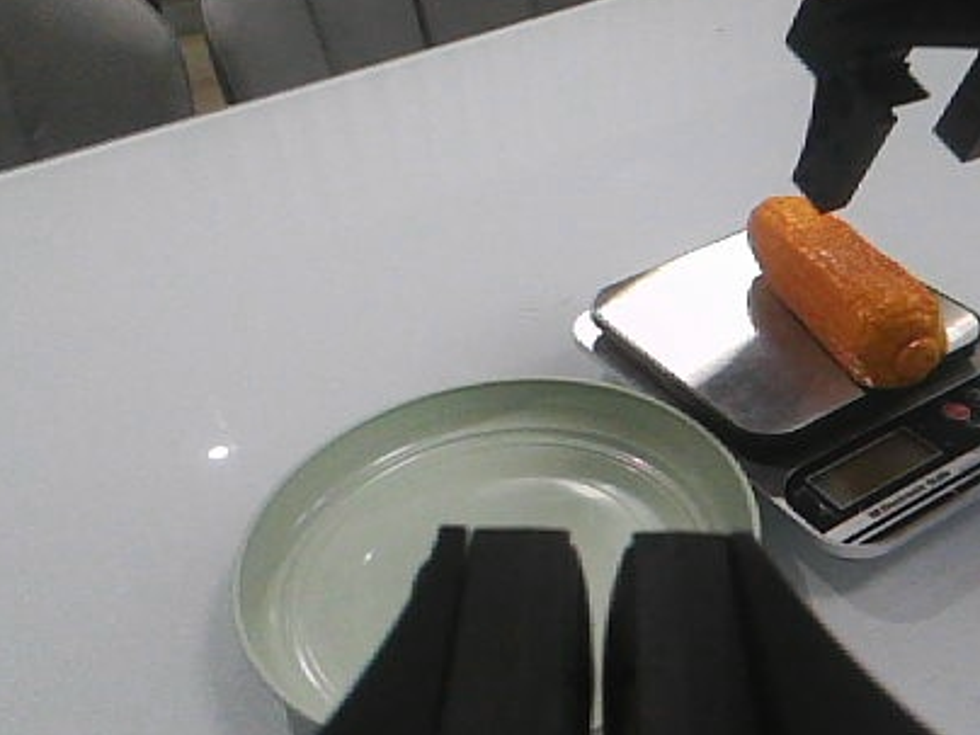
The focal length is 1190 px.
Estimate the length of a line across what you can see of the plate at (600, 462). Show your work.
Physical span ≈ 19.6 cm
Edge pixels: (235, 588), (742, 477)
Span in pixels = √((742 - 235)² + (588 - 477)²) = 519 px
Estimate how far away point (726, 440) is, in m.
0.487
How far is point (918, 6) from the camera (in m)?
0.374
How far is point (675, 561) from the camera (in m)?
0.109
